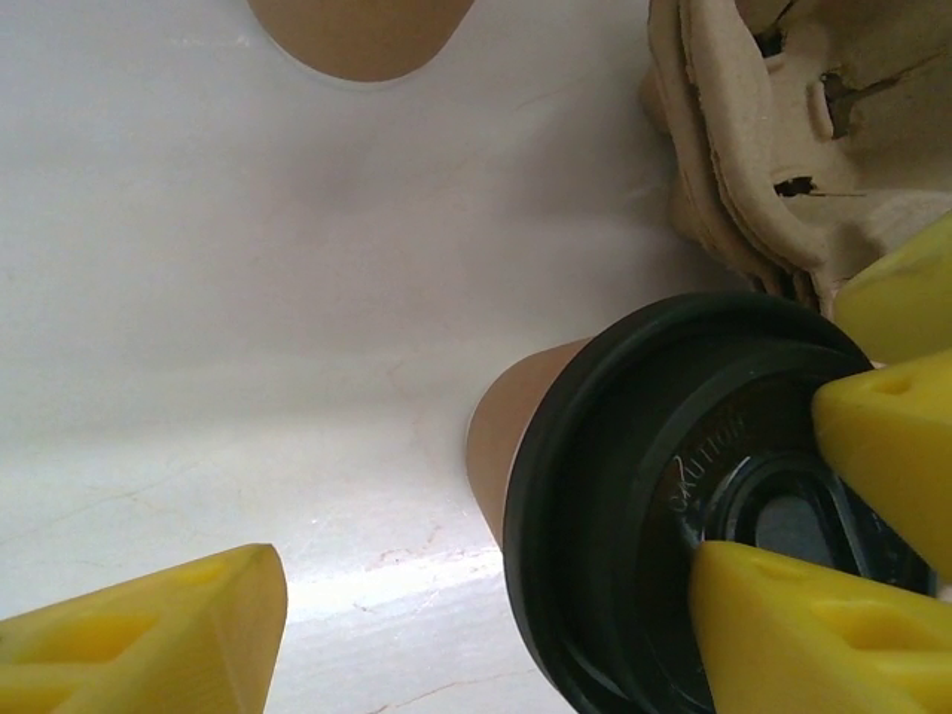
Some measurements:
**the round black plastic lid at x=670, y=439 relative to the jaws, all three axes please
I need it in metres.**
0.028 metres right, then 0.022 metres up, then 0.006 metres forward

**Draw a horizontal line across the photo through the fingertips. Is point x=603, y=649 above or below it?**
below

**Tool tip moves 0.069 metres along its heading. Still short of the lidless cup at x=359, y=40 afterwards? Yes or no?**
yes

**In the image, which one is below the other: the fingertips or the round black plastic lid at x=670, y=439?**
the fingertips

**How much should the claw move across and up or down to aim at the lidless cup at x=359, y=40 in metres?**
0.032 metres left, then 0.080 metres up

